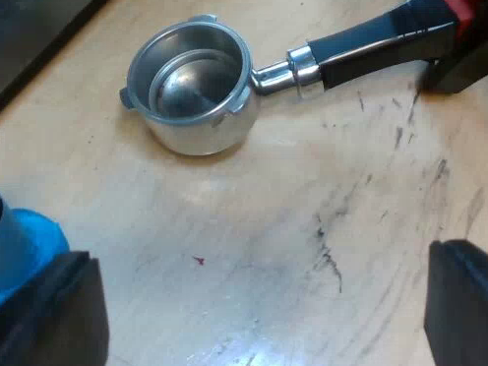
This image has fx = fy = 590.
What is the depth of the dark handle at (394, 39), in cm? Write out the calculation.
Real size: about 6.8 cm
Opposite edges: (321, 69), (456, 15)
Size in pixels = sqrt((456 - 321)^2 + (69 - 15)^2) = 145 px
Distance from the camera = focal length * real size / size in pixels = 590 * 6.8 / 145 = 27.7 cm
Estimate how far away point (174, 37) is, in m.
0.281
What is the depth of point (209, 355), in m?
0.258
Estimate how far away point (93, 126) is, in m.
0.303
